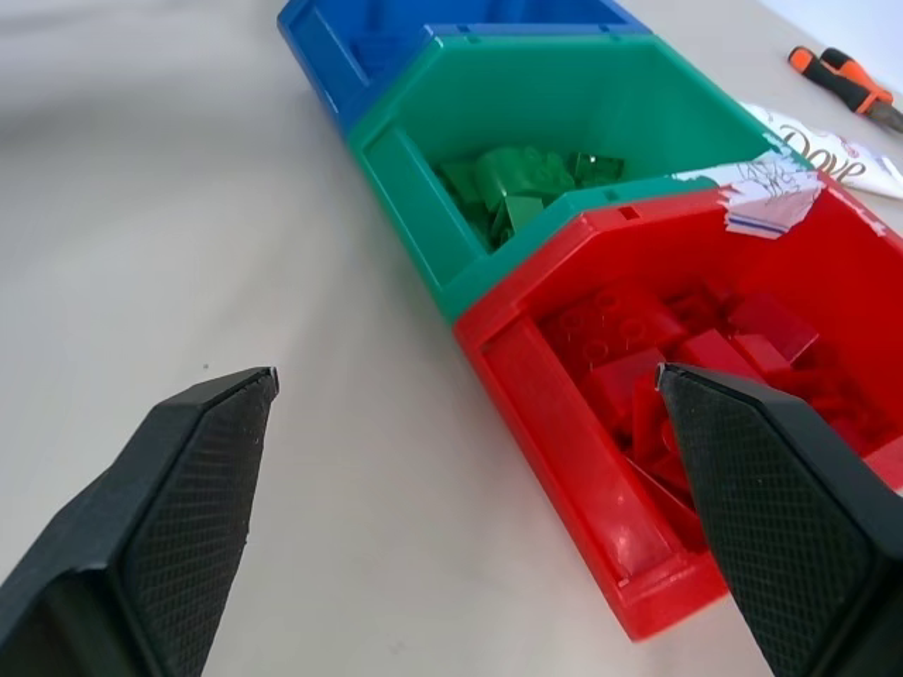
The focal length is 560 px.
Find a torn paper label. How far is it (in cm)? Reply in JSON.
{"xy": [769, 191], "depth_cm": 22.9}
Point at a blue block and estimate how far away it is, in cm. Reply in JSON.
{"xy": [325, 35], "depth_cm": 29.7}
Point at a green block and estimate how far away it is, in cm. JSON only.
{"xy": [622, 98], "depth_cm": 31.0}
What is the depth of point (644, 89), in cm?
30.2
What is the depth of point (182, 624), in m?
0.065
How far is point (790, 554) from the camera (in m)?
0.066
